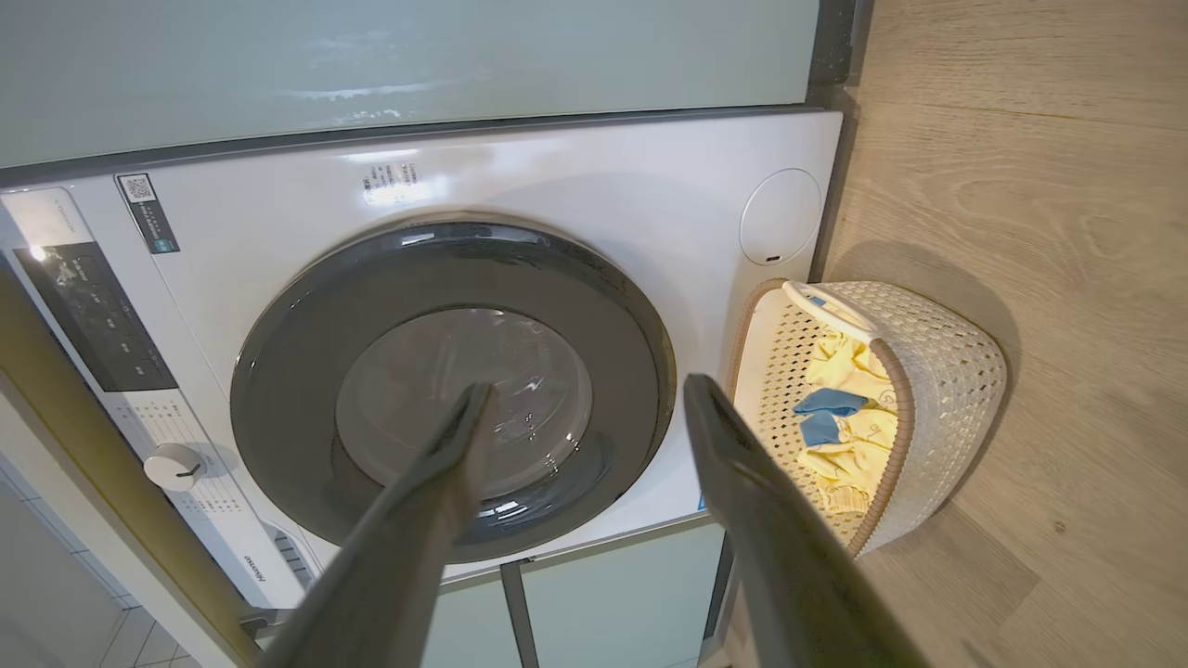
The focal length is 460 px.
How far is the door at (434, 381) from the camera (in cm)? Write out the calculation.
Physical size: about 46.0 cm
Edge pixels: (242, 353), (669, 417)
Apparent size = sqrt((669 - 242)^2 + (417 - 353)^2) = 432 px
Depth = focal length * physical size / apparent size = 460 * 46.0 / 432 = 49.0 cm
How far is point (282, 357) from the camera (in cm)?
41.5
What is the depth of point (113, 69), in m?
0.318
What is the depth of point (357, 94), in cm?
36.9
